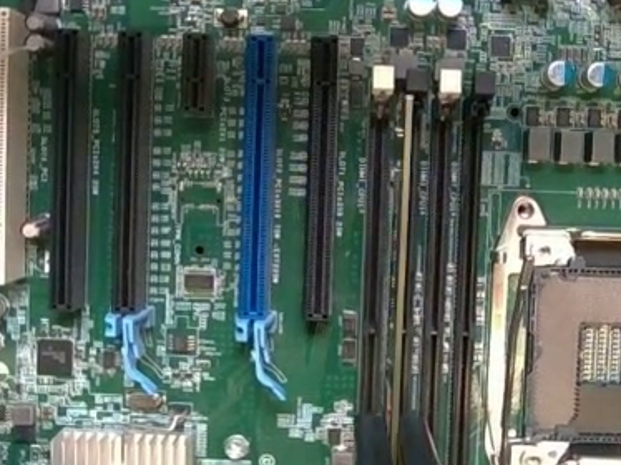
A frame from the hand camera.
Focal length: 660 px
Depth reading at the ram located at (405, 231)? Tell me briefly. Roughly 21.1 centimetres.
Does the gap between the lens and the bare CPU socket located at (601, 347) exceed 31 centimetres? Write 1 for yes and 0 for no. 0
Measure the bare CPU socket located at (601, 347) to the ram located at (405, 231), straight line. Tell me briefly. Straight line: 7.8 centimetres.
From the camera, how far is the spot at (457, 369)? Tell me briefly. Its depth is about 21.9 centimetres.
